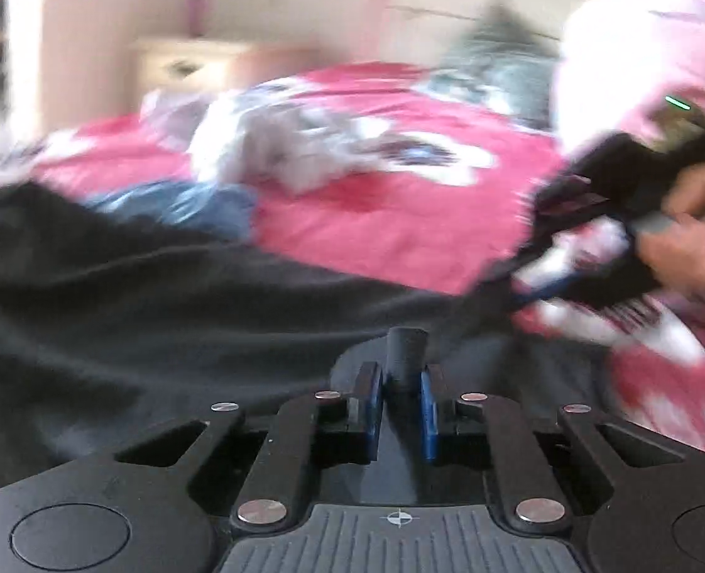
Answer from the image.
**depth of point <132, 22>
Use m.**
Looks like 1.322 m.

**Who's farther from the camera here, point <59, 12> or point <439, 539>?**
Point <59, 12> is further.

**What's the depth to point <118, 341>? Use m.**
Point <118, 341> sits about 0.247 m away.

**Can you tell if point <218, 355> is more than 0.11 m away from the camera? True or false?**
true

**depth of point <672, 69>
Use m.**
Point <672, 69> sits about 0.312 m away.

